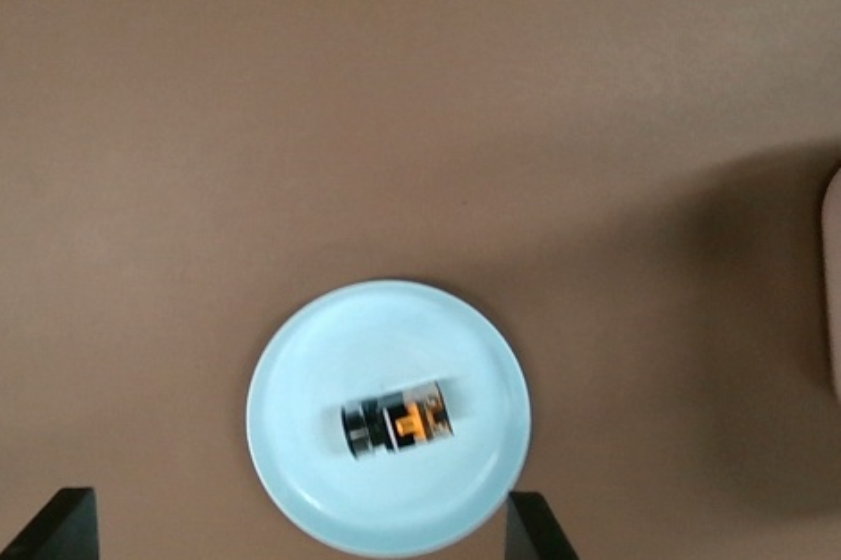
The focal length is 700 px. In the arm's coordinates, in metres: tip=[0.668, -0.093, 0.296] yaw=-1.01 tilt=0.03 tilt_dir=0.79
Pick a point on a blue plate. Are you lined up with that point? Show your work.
Blue plate: pixel (373, 339)
Going straight down, the gripper lands at: (334, 334)
Error right in the image ≈ 0.026 m
Error up in the image ≈ -0.004 m
Image right, in the arm's axes = (cos(yaw), sin(yaw)) = (cos(-1.01), sin(-1.01)) = (0.532, -0.847)
Image up, in the arm's axes = (-sin(yaw), cos(yaw)) = (0.847, 0.532)
Move = error right × image right + error up × image up = 0.026 × (0.532, -0.847) + (-0.004) × (0.847, 0.532) = (0.010, -0.024) m
Target = tip + move = (0.668, -0.093) + (0.010, -0.024) = (0.678, -0.117) m
Distance to move = √(0.010² + (-0.024)²) = 0.026 m
Lined up (within 0.02 m)? 0.026 ≥ 0.02, so no
